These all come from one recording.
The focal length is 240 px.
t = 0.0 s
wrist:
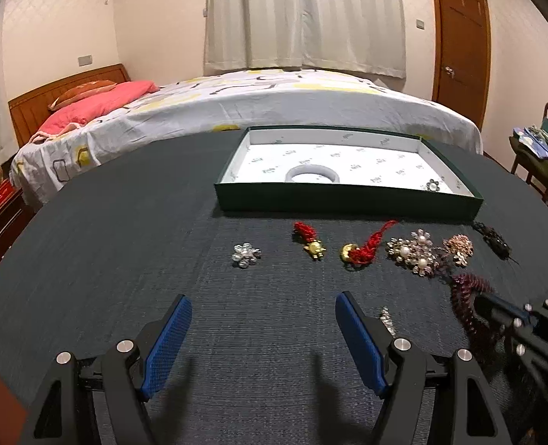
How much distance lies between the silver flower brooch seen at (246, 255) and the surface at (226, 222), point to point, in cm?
It comes to 6.1cm.
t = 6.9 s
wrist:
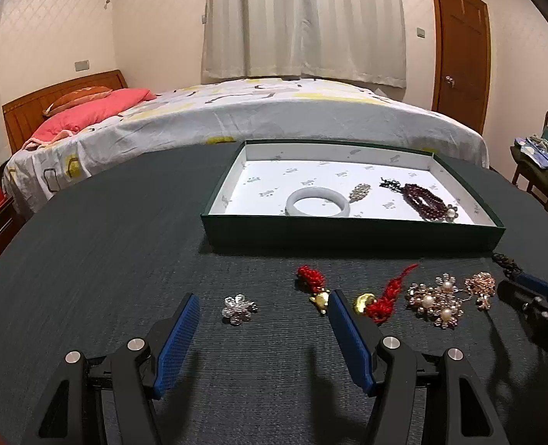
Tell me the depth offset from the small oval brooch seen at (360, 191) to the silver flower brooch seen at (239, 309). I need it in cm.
Approximately -13.0cm.
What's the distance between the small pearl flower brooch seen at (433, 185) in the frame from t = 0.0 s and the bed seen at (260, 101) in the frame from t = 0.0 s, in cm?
47.3cm
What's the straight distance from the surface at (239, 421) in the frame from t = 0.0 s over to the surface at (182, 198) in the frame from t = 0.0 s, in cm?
I'd say 26.0cm.
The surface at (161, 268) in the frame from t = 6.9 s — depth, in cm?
Roughly 19.3cm from the viewpoint.
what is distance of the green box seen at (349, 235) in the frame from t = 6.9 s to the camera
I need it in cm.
It's about 19.1cm away.
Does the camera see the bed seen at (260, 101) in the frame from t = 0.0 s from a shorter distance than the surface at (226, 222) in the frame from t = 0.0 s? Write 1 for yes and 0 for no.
0
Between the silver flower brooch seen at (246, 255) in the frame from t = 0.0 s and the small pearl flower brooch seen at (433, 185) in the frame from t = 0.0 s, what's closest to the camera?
The silver flower brooch is closer to the camera.
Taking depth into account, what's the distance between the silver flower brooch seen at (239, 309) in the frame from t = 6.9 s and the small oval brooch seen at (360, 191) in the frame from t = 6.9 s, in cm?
Around 20.8cm, point to point.
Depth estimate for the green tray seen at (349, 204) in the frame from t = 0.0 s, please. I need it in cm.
I'd say 23.6cm.
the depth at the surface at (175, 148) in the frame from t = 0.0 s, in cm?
Its depth is about 48.0cm.
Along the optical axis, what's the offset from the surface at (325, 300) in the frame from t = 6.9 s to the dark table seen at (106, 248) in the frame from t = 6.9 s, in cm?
About 5.9cm.
